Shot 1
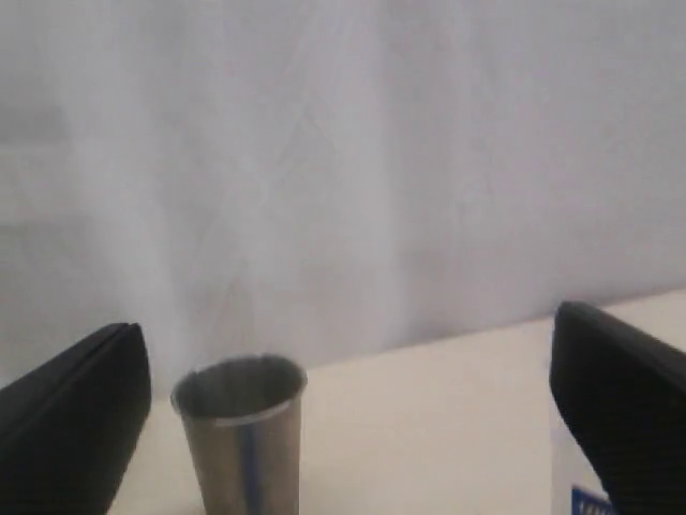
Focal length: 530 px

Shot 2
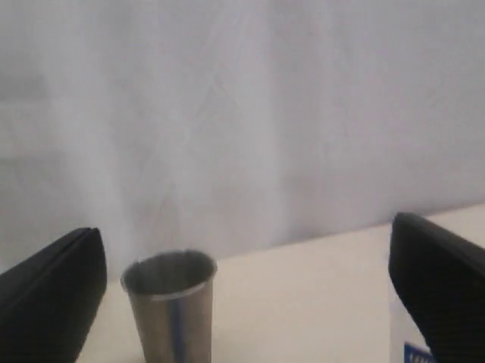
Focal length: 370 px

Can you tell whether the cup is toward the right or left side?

Left.

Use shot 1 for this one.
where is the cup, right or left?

Left.

